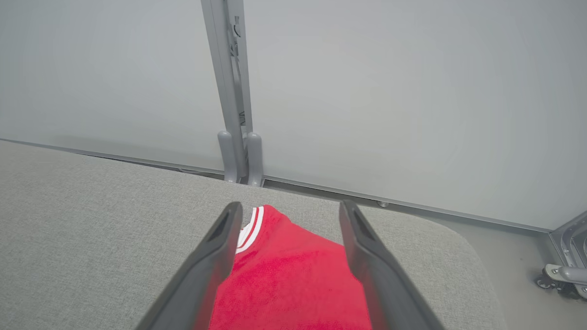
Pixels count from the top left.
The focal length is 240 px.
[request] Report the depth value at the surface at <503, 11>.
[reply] I'd say 355 mm.
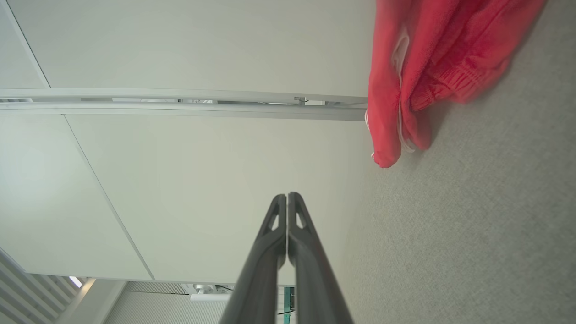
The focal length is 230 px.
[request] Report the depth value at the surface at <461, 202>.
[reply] I'd say 181 mm.
